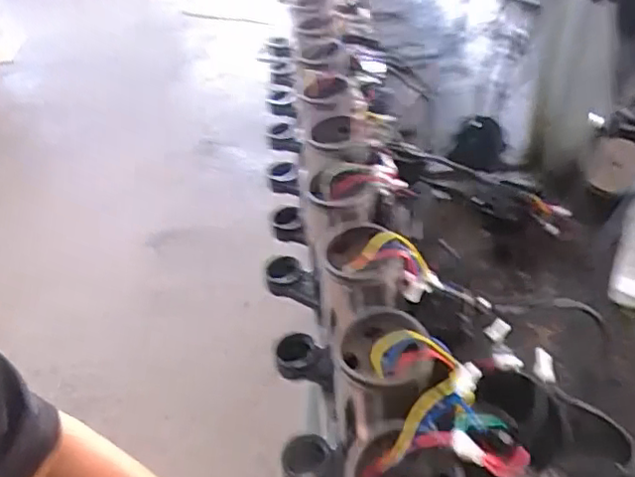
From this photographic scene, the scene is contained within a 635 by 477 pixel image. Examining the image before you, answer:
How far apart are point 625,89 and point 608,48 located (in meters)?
0.111

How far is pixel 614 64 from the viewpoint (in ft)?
2.780

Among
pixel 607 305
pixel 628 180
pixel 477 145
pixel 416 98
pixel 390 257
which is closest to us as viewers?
pixel 390 257

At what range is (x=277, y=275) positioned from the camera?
84.7 centimetres

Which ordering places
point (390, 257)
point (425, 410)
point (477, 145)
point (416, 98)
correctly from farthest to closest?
point (416, 98)
point (477, 145)
point (390, 257)
point (425, 410)

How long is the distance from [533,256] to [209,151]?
195.7cm

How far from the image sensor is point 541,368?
474mm

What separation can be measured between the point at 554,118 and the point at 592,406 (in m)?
0.485

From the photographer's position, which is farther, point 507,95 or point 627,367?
point 507,95

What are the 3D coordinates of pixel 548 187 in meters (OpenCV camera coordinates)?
(0.341, -0.076, 0.889)

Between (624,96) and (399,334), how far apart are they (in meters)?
0.617

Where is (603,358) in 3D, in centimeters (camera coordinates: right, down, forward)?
(34.6, 14.4, 72.6)

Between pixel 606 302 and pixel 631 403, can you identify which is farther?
pixel 606 302

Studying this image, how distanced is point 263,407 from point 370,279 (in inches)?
45.61

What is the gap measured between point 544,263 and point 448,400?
1.426 feet

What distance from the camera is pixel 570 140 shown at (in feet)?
3.357

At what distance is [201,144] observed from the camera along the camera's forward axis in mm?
2658

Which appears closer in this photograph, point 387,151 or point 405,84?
point 387,151

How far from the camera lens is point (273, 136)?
1.177 metres

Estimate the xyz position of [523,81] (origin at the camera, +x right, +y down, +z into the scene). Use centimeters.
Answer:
(32.1, -24.4, 93.7)

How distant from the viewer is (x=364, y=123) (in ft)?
2.831

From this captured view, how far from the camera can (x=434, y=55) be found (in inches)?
46.62

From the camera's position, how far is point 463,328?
0.670 meters
